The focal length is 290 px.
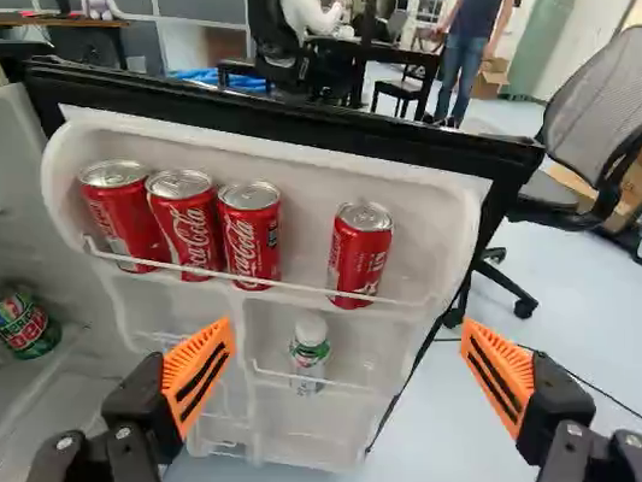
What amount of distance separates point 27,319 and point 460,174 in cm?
58.8

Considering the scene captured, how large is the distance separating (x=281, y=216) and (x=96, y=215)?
16.1cm

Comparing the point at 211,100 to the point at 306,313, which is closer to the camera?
the point at 211,100

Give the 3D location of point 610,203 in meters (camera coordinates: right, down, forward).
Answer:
(0.870, -0.117, 0.789)

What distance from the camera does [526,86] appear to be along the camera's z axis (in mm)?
5929

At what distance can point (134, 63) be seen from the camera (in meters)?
2.81

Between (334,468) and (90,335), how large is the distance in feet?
1.91

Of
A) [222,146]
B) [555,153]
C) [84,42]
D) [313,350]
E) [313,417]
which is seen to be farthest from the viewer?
[84,42]

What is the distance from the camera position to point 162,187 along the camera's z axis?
10.46 inches

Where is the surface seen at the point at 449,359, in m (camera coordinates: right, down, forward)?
(0.459, 0.423, 0.959)

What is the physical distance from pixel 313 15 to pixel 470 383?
7.293 feet

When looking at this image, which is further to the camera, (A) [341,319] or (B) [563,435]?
(A) [341,319]

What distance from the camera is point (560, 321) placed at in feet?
3.77

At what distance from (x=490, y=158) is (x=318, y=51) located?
2259mm

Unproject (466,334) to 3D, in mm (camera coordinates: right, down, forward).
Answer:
(90, 57, 166)

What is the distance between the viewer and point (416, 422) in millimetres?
786

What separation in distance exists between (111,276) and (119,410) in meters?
0.28

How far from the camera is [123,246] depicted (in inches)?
11.55

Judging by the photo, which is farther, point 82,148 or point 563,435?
point 82,148

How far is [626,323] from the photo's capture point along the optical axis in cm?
116.1

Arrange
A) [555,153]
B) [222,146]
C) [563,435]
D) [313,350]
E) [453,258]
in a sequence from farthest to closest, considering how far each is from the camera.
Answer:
[555,153] → [313,350] → [222,146] → [453,258] → [563,435]

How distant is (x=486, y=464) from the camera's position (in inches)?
27.75

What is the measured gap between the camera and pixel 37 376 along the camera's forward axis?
444mm
